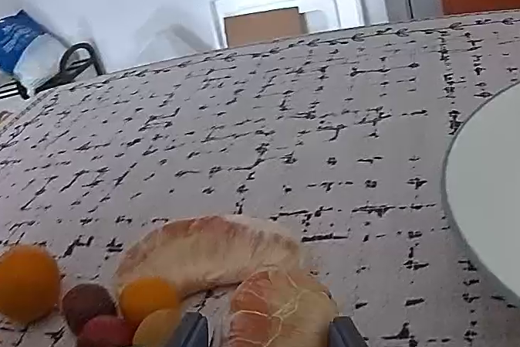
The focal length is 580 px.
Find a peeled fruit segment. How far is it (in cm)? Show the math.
Location: (209, 252)
Opposite edges: (116, 273), (290, 234)
Size in pixels = sqrt((290 - 116)^2 + (273 - 234)^2) = 178 px
True size: about 8.0 cm
Distance from the camera = focal length * true size / size in pixels = 580 * 8.0 / 178 = 26.1 cm
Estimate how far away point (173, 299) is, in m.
0.22
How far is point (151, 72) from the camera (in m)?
0.53
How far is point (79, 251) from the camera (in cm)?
29.0
